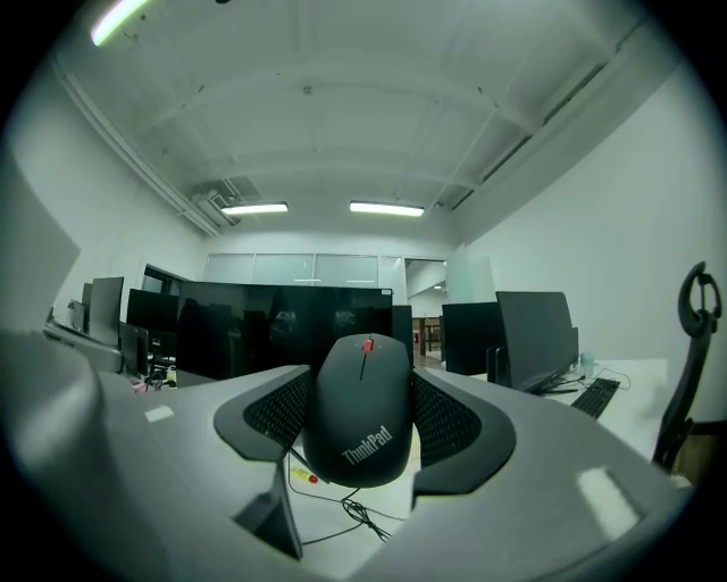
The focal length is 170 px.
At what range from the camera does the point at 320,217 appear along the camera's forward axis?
3.169 m

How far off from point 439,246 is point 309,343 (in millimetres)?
3527

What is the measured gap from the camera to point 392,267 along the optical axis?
10.201 feet

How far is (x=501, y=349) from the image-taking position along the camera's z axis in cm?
55.2

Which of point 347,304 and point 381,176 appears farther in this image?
point 381,176

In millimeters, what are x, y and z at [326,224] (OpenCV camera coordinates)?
(-749, -1186, 3156)

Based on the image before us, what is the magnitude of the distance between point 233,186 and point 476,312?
337.5 cm

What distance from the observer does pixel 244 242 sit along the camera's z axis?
291.0 centimetres

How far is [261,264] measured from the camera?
2881 millimetres

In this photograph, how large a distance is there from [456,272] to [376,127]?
259.8cm

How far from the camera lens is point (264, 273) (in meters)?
2.851

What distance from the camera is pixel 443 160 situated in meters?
2.256

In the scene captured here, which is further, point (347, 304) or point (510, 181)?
point (510, 181)

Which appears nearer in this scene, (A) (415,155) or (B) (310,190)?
(A) (415,155)

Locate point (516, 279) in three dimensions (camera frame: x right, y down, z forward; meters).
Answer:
(2.057, -0.090, 1.877)

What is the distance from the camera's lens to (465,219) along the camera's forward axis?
3073 millimetres

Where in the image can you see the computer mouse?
(361,408)

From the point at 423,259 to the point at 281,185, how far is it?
312.4 cm
